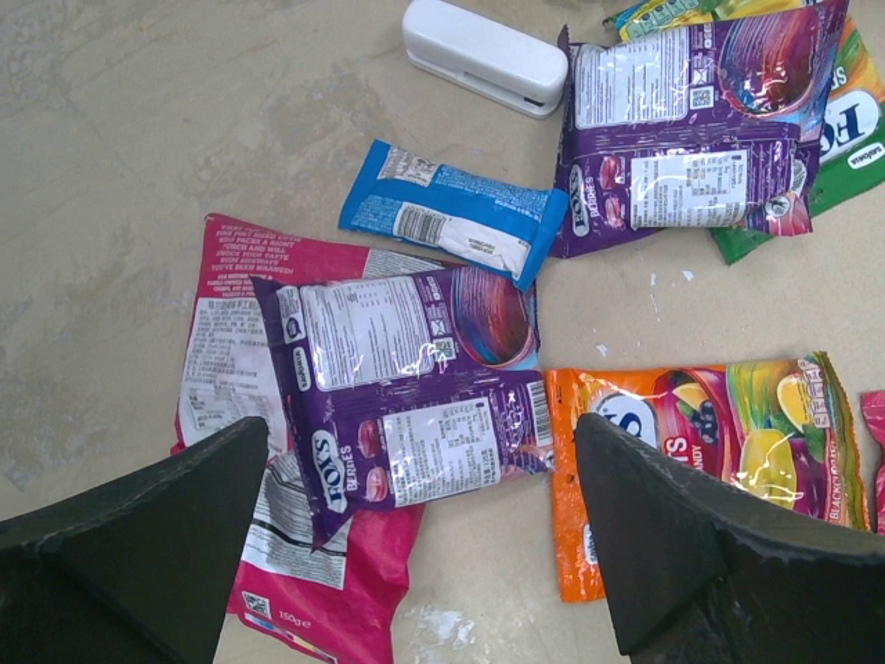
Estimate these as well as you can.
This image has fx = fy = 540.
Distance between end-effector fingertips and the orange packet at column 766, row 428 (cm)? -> 24.0 centimetres
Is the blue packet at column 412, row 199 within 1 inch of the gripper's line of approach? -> Nope
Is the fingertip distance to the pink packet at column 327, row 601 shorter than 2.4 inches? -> Nope
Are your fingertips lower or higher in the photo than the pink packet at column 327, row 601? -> Higher
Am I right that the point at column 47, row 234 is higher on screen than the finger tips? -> Yep
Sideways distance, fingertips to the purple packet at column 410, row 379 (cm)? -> 1.2 centimetres left
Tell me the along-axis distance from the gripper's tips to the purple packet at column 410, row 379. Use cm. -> 9.3 centimetres
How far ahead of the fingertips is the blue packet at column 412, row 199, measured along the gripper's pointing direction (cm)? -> 19.9 centimetres
